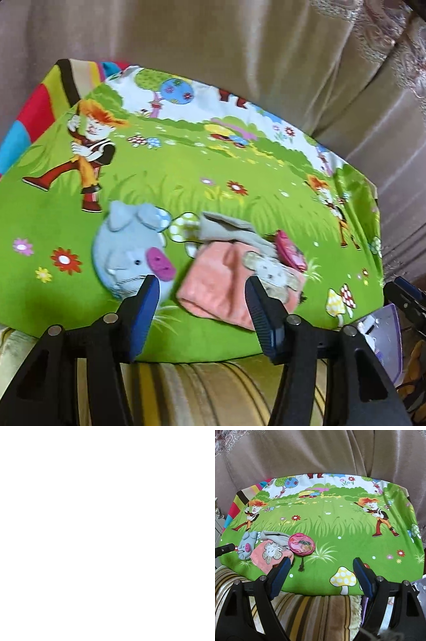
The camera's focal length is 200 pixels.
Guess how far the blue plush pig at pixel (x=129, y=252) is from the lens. In camera coordinates, the blue plush pig at pixel (x=129, y=252) has a depth of 18.3cm.
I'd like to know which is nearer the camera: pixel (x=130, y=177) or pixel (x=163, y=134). Looking at pixel (x=130, y=177) and pixel (x=163, y=134), the camera sits closer to pixel (x=130, y=177).
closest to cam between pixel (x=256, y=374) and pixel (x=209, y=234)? Looking at pixel (x=256, y=374) and pixel (x=209, y=234), the camera sits closer to pixel (x=256, y=374).
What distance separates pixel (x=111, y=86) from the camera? The distance between the camera and pixel (x=111, y=86) comes out to 39.2cm.
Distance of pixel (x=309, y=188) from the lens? The z-distance from the camera to pixel (x=309, y=188) is 50.4cm.
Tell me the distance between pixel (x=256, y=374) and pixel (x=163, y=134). The 3D distance between pixel (x=256, y=374) and pixel (x=163, y=134) comes to 41.8cm.
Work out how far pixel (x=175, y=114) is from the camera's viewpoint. Measured from the camera, pixel (x=175, y=114) is 46.5cm away.
